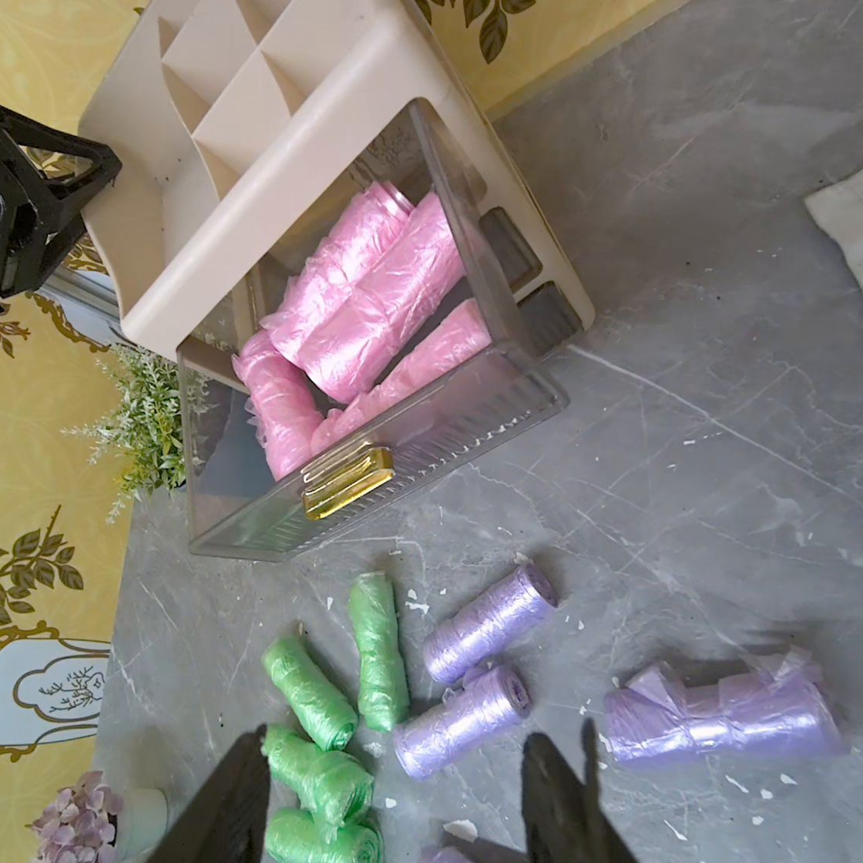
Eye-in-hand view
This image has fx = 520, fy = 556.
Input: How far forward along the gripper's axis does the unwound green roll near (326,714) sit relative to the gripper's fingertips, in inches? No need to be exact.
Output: 9 inches.
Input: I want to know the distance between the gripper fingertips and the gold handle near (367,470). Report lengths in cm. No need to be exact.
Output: 13 centimeters.
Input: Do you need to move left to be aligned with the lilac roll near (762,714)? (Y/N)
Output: N.
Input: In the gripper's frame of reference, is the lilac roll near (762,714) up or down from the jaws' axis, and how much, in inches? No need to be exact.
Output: 5 inches down.
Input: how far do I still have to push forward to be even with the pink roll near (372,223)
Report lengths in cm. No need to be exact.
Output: 22 centimeters.
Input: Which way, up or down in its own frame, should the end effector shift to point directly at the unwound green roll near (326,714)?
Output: Down.
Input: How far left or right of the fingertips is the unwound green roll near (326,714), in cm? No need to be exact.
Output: 5 centimeters to the left.
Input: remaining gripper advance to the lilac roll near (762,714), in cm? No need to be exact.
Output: 12 centimeters.
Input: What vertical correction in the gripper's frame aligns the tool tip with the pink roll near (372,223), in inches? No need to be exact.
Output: 3 inches up.
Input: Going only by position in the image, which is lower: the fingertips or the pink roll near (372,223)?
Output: The fingertips.
